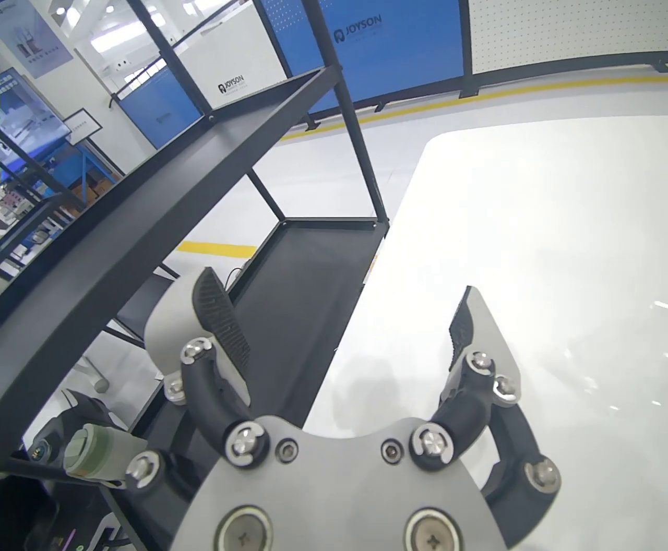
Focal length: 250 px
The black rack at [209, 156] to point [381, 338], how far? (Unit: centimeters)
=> About 41.1 centimetres, straight-line.
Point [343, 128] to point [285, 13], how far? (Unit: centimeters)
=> About 95.1 centimetres, straight-line.
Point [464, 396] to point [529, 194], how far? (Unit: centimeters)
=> About 24.0 centimetres, straight-line.
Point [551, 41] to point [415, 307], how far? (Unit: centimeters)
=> About 233.3 centimetres, straight-line.
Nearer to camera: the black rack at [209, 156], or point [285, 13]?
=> Going with the black rack at [209, 156].
